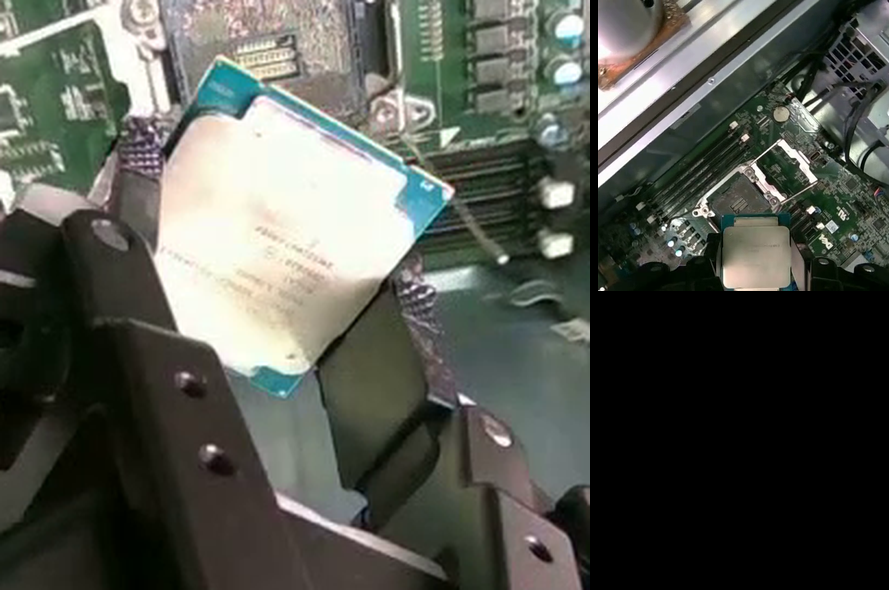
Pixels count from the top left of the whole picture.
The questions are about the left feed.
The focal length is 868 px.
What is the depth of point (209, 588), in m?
0.064
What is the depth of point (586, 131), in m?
0.287
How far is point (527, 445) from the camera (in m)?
0.249
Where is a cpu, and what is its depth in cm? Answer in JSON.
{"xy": [296, 238], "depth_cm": 14.4}
